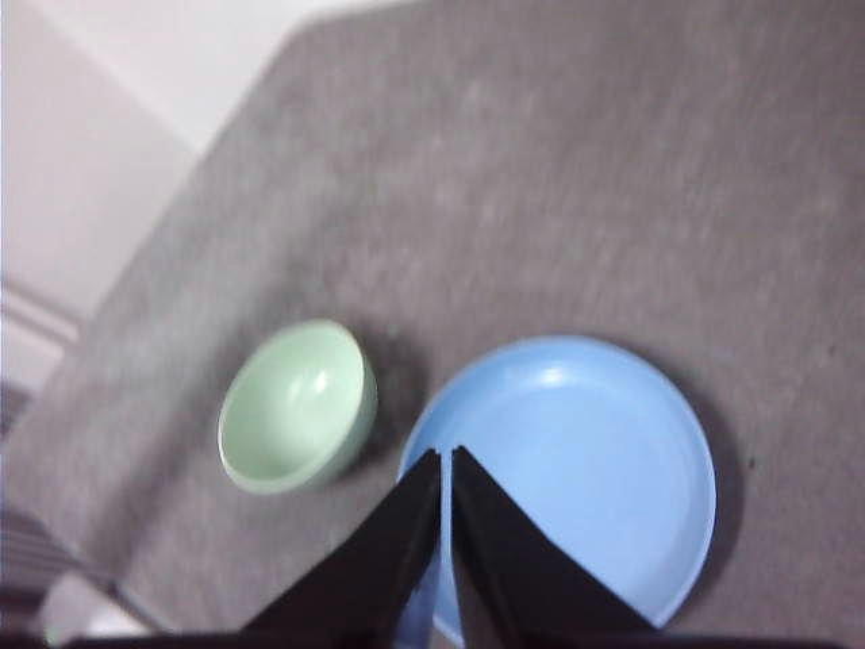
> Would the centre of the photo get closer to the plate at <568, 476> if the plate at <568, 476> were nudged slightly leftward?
Yes.
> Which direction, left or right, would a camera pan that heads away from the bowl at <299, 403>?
Right.
